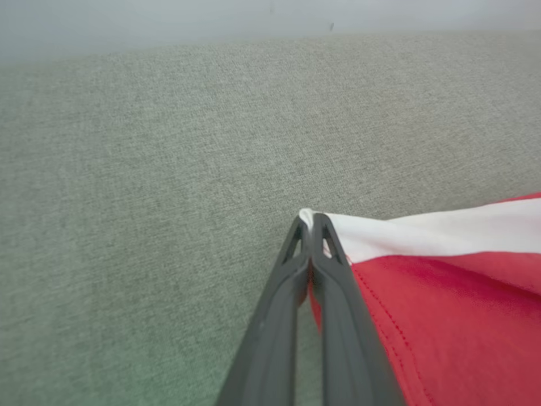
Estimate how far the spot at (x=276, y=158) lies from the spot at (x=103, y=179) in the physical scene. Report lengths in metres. 0.069 meters.
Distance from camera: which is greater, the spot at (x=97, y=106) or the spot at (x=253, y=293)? The spot at (x=97, y=106).
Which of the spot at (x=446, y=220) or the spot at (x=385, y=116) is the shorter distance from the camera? The spot at (x=446, y=220).
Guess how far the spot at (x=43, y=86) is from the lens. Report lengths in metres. 0.137 meters.
